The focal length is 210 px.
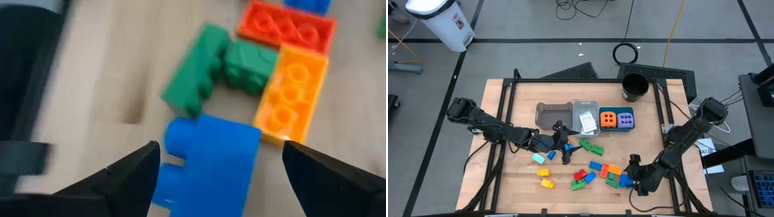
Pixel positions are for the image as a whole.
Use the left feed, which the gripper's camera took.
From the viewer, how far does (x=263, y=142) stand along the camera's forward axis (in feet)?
0.486

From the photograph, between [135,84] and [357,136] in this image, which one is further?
[135,84]

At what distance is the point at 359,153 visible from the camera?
0.137 metres

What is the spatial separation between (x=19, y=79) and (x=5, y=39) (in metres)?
0.055

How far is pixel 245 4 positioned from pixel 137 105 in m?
0.129

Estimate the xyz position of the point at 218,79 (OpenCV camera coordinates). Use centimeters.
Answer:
(2.0, -2.3, 16.8)

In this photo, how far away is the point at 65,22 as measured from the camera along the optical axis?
215 millimetres

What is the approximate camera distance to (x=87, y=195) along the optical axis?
57 mm

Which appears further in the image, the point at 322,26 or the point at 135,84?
the point at 135,84

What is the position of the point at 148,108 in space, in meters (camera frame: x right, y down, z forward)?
(-0.036, 0.000, 0.173)

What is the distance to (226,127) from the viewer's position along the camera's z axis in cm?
12.4

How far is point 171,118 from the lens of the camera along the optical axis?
0.548ft

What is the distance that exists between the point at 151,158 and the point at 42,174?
0.435ft

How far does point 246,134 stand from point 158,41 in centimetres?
12.0

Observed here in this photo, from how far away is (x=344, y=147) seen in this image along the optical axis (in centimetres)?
14.0

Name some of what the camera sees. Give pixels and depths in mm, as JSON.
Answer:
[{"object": "blue brick", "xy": [209, 167], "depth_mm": 120}]

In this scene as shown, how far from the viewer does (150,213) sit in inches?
5.84

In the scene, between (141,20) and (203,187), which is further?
(141,20)
